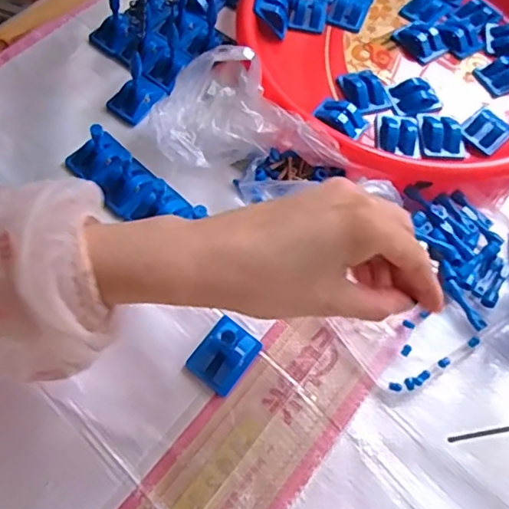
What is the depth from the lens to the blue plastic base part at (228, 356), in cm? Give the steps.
Edges: (244, 328), (202, 382)
Physical span across the line of sight ≈ 4.5 cm
Span in pixels = √((244 - 202)² + (382 - 328)²) = 68 px
Focal length ≈ 570 px
Depth = focal length · physical span / span in pixels = 570 · 4.5 / 68 = 37.7 cm
